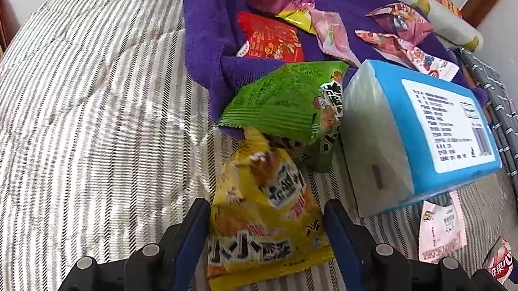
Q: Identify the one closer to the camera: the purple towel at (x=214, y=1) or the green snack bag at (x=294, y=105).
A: The green snack bag
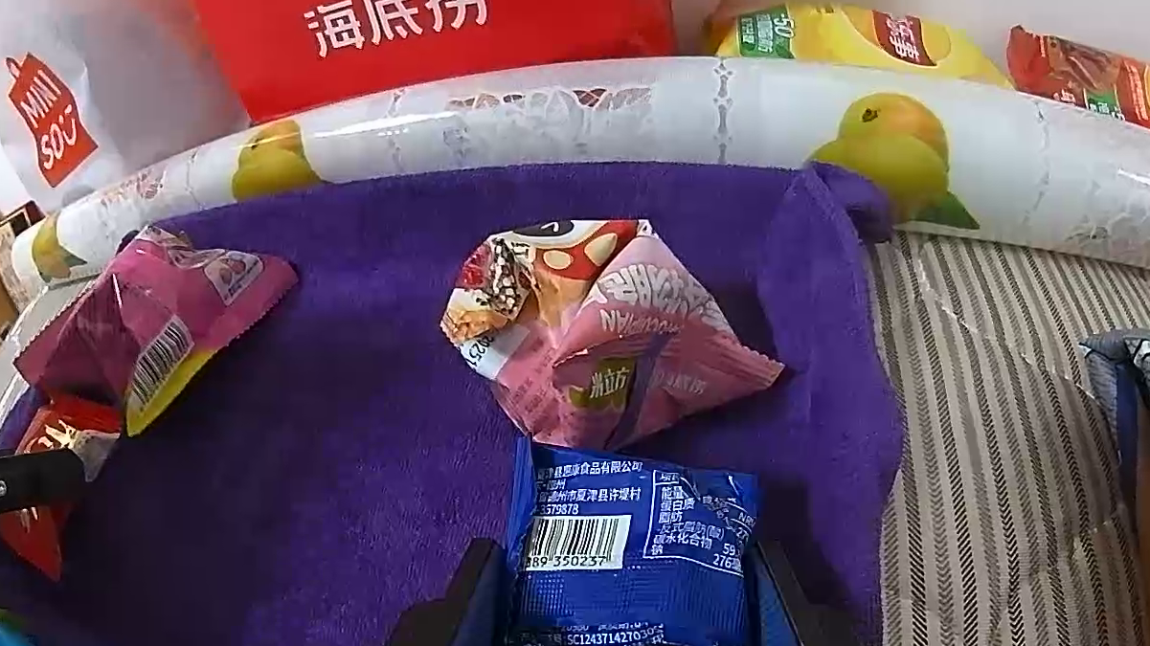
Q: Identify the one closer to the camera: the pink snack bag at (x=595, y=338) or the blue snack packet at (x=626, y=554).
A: The blue snack packet
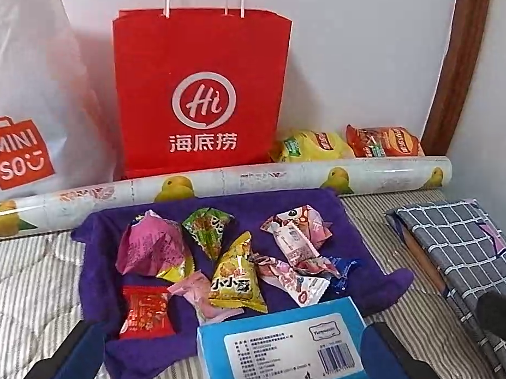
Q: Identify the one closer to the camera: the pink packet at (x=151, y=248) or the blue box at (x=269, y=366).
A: The blue box
